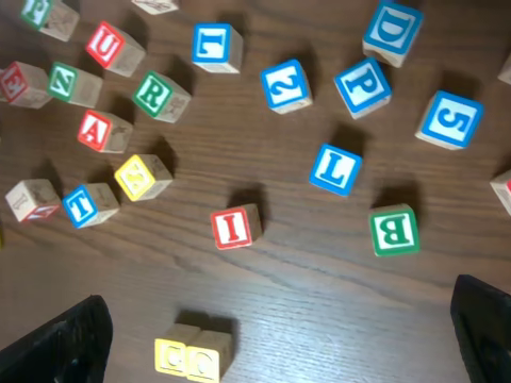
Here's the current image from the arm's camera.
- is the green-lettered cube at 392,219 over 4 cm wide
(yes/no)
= no
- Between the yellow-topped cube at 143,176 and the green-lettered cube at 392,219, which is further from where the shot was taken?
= yellow-topped cube
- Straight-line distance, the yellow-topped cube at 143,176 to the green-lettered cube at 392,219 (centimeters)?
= 20.0
